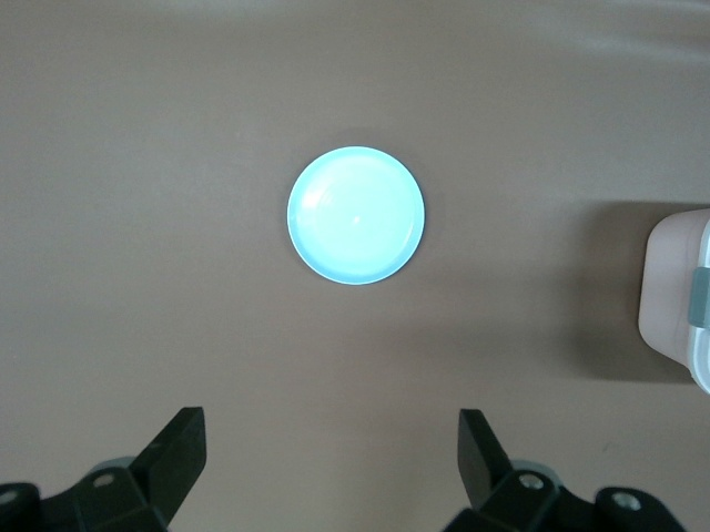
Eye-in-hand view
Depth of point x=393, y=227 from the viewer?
Point x=393, y=227 is at a depth of 59.4 centimeters.
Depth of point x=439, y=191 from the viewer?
Point x=439, y=191 is at a depth of 59.7 centimeters.
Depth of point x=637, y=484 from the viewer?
Point x=637, y=484 is at a depth of 63.9 centimeters.
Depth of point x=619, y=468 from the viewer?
Point x=619, y=468 is at a depth of 63.6 centimeters.
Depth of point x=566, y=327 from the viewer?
Point x=566, y=327 is at a depth of 61.5 centimeters.
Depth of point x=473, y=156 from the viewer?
Point x=473, y=156 is at a depth of 59.2 centimeters.
